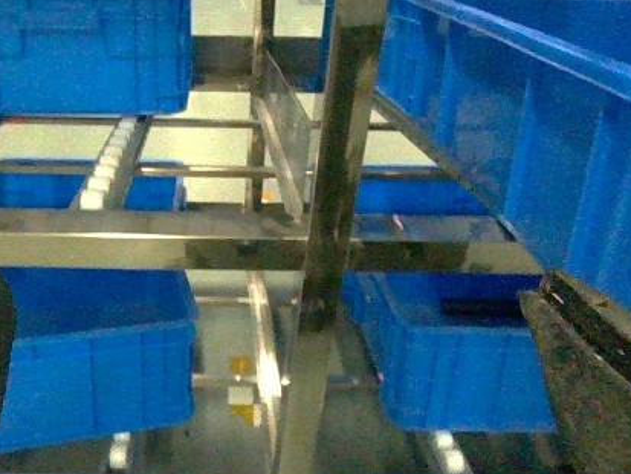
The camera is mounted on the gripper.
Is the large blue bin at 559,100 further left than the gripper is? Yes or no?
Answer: No.
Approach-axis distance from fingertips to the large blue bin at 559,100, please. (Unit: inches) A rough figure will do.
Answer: 13 in.
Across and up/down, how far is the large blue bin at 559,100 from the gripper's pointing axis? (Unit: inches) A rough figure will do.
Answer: Right: 9 in / down: 5 in.
